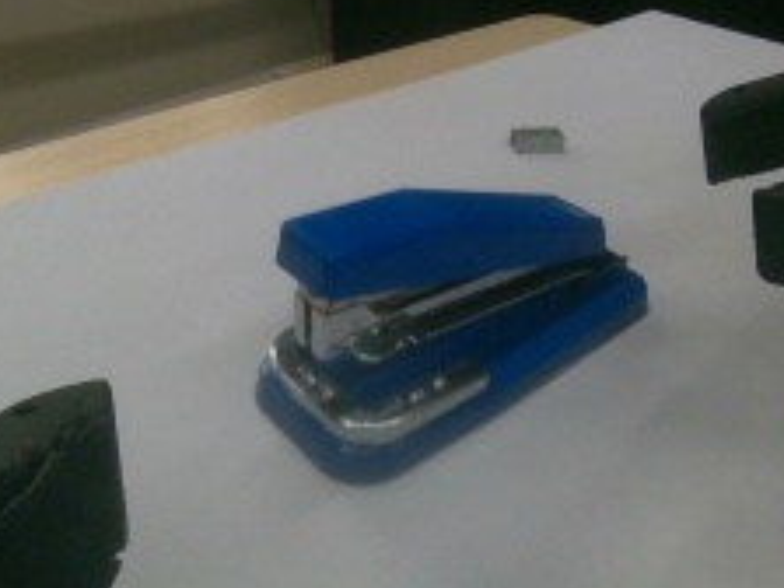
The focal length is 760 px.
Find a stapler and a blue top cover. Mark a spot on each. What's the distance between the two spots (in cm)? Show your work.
Stapler: at (467, 285), depth ≈ 22.0 cm
Blue top cover: at (414, 236), depth ≈ 19.2 cm
Offset across the image ≈ 1.9 cm
Depth offset = 22.0 - 19.2 = 2.8 cm
Distance = √(offset across the image² + depth offset²) = √(1.9² + 2.8²) = 3.4 cm
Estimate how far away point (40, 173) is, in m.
0.388
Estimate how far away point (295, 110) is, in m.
0.457
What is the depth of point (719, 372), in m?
0.240
